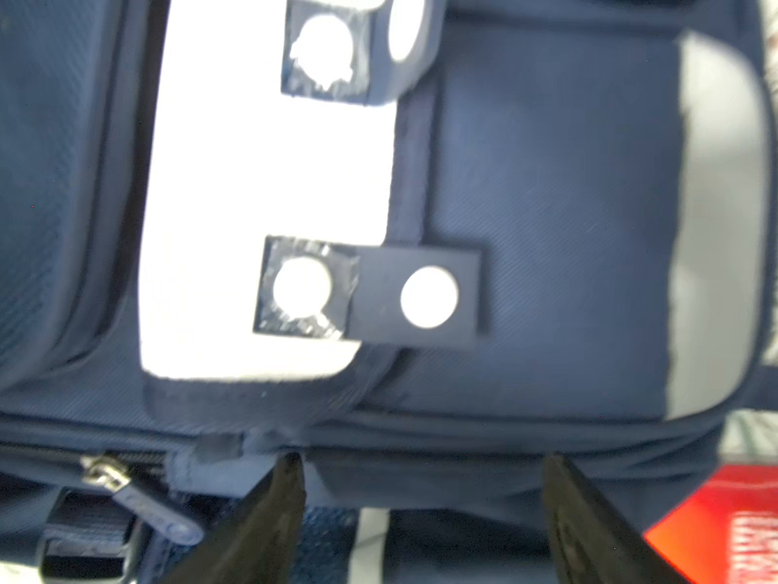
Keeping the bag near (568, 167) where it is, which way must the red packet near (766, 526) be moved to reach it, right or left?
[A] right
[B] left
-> B
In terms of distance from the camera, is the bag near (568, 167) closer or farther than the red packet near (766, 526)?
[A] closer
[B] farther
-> A
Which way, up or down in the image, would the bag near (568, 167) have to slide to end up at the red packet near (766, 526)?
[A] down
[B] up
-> A
